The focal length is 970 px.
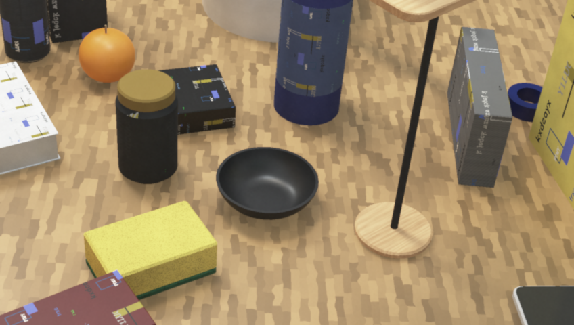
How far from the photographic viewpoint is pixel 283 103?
1091 mm

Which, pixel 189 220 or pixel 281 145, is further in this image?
pixel 281 145

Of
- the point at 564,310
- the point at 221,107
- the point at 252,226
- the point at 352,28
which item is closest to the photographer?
the point at 564,310

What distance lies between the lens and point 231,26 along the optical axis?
4.045 ft

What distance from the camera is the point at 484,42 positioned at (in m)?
1.084

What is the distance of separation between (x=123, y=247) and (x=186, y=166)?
0.176 m

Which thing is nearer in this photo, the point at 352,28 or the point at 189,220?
the point at 189,220

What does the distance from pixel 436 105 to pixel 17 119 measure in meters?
0.477

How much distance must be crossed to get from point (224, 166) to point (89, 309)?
258 millimetres

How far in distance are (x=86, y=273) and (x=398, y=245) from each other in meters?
0.297

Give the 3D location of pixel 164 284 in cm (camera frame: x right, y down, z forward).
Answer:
(-11.0, 10.9, 87.6)

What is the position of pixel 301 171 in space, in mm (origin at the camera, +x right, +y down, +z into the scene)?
(15, 9, 1000)

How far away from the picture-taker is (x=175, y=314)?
33.94 inches

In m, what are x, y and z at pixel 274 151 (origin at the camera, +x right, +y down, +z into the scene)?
(-0.013, -0.012, 1.009)

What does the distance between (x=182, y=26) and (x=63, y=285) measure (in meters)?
0.467

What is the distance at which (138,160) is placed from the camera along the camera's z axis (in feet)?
3.184

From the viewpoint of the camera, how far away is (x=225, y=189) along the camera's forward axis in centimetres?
97.5

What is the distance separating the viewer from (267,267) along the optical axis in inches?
36.08

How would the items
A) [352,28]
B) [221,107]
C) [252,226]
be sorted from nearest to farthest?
[252,226] → [221,107] → [352,28]

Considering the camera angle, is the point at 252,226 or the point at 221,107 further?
the point at 221,107

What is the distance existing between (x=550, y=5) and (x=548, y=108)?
352mm

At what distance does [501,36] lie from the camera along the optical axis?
1279mm

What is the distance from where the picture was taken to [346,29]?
1040mm
